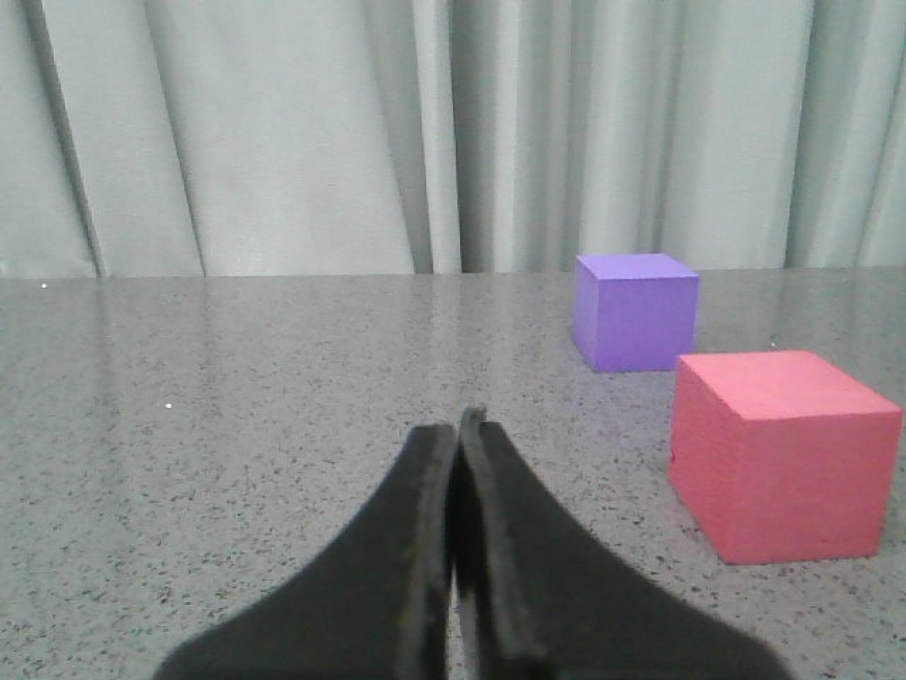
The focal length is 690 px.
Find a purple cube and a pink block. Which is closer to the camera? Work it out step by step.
Purple cube: pixel (637, 301), depth ~ 41.5 cm
Pink block: pixel (784, 445), depth ~ 24.1 cm
Comparison: 24.1 < 41.5
Closer to the camera: pink block
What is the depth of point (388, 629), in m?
0.06
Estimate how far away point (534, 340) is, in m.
0.48
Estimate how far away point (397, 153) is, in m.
0.64
